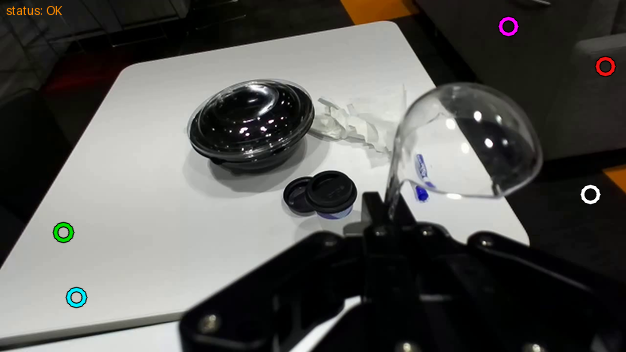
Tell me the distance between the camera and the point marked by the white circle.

about 137 cm

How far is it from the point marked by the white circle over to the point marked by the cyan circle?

about 164 cm

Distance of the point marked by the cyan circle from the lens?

about 58 cm

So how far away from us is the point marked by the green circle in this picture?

about 68 cm

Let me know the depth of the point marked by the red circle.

about 109 cm

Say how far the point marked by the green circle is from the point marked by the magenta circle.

about 163 cm

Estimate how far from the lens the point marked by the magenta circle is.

about 144 cm

